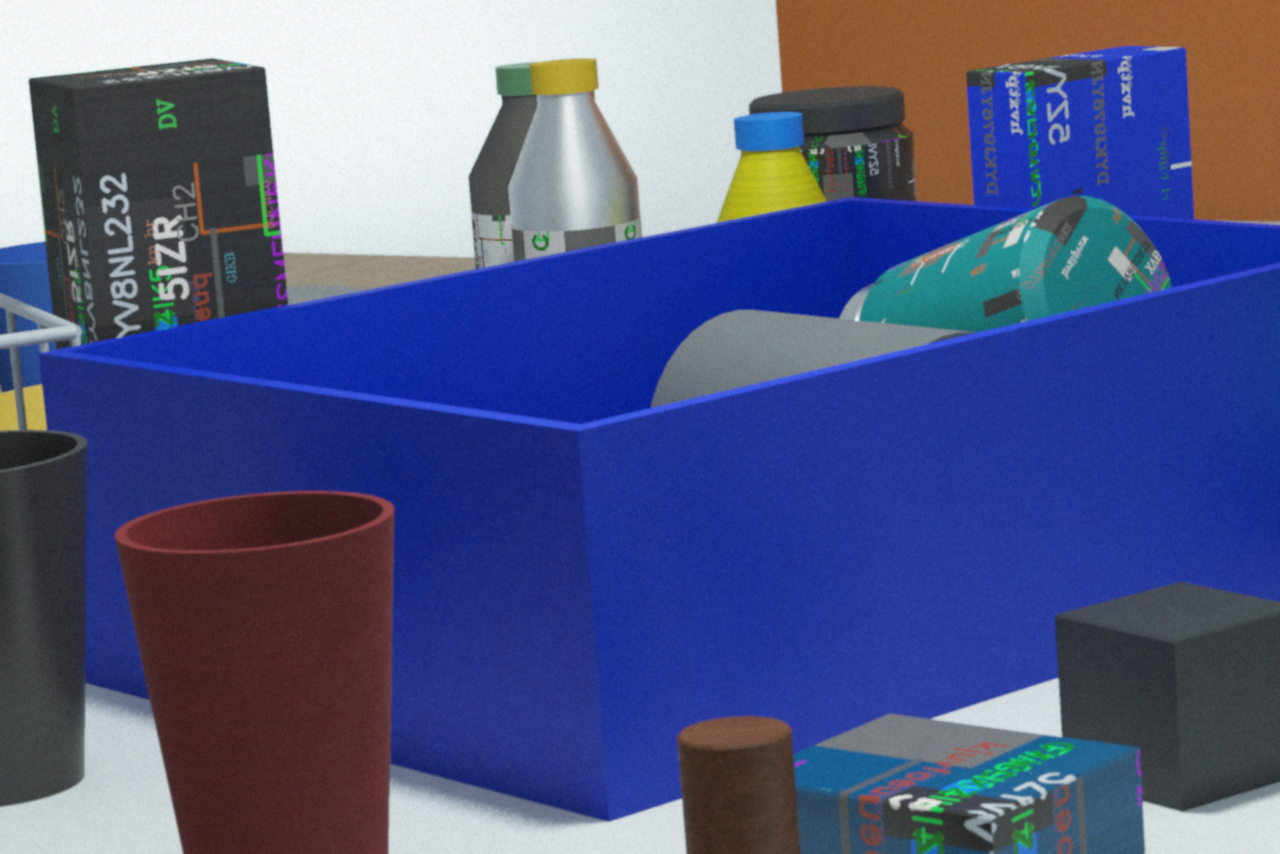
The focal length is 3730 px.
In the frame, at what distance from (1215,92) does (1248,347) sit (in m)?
0.987

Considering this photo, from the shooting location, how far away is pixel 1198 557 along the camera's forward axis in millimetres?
1287

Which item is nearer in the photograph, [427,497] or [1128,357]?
[427,497]

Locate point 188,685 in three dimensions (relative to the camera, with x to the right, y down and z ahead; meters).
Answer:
(-0.123, 0.071, 1.020)

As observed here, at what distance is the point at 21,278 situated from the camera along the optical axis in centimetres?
172.1

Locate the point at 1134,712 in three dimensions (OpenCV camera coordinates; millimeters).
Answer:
(145, 84, 1097)

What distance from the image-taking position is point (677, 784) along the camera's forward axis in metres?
1.138

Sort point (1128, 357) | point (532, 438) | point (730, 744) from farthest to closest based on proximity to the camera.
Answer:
point (1128, 357)
point (532, 438)
point (730, 744)

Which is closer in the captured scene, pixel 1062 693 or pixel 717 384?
pixel 1062 693

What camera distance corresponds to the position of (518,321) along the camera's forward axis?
4.783 feet

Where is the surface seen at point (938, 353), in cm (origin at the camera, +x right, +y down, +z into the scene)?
(9.6, -2.4, 119.5)

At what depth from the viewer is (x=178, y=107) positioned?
1376 millimetres

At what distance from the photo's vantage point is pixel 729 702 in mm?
1149

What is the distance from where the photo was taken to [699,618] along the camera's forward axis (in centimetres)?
113.8

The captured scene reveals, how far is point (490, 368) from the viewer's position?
1.451 meters

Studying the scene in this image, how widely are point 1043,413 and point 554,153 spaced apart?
0.466 m

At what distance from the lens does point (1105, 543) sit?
1255 mm

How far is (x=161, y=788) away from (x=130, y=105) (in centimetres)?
29.2

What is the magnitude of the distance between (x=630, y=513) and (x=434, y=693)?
0.106 m

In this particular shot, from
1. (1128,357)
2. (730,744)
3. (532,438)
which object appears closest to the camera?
(730,744)

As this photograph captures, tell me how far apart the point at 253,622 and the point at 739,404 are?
0.197m

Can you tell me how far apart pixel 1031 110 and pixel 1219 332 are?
0.273 metres

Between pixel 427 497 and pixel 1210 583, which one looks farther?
pixel 1210 583
